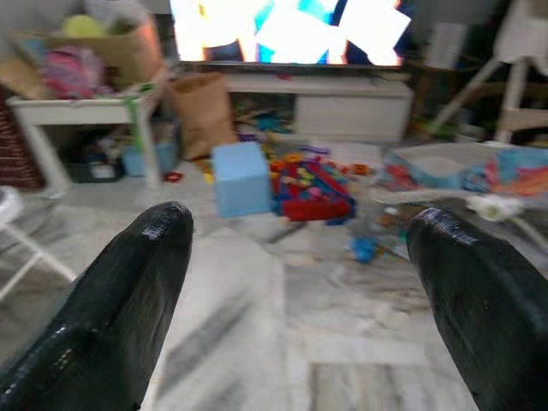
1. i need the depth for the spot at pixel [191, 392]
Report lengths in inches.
33.8 in
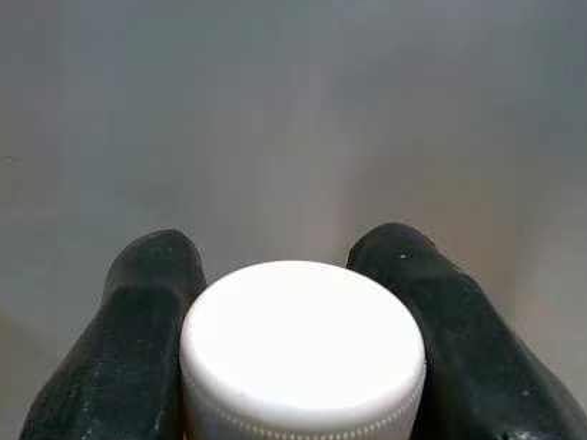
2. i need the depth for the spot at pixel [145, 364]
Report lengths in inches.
2.4 in
